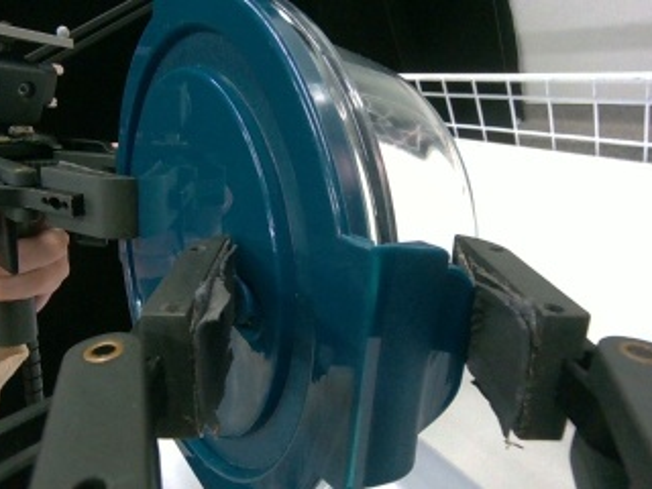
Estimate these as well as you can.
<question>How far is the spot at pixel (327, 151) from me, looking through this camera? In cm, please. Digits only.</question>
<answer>7.9</answer>
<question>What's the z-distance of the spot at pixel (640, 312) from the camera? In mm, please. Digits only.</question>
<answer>387</answer>
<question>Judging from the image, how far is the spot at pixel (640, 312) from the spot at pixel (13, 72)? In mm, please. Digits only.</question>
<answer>478</answer>
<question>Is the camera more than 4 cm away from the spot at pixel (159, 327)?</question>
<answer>Yes</answer>
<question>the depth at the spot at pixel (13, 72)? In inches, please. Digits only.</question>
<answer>8.1</answer>
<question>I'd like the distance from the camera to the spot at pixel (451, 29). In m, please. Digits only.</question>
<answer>1.326</answer>
